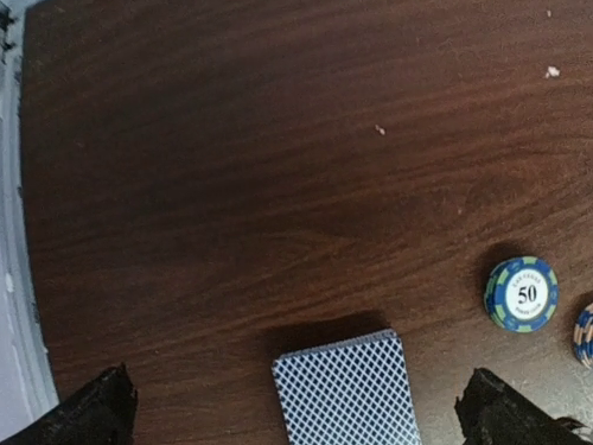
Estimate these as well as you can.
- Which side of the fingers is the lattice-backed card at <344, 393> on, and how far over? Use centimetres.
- It comes to 2.3 cm right.
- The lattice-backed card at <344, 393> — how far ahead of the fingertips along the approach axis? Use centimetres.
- Roughly 5.6 cm ahead of the tips.
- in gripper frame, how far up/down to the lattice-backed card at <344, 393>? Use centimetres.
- It's 7.4 cm down in the gripper's frame.
